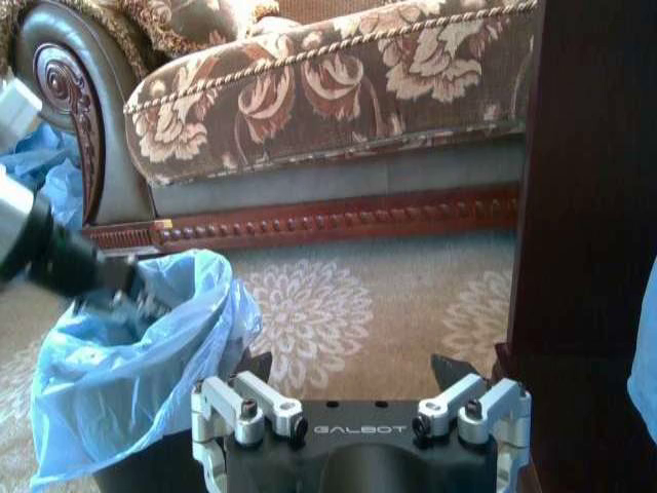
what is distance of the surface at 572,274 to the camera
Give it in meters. 0.469 meters
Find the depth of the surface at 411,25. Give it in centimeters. 66.9 centimeters
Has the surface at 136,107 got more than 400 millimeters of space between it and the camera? yep
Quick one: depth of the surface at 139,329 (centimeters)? 46.4 centimeters
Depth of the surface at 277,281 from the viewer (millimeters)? 961 millimeters
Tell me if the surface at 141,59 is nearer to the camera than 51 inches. yep
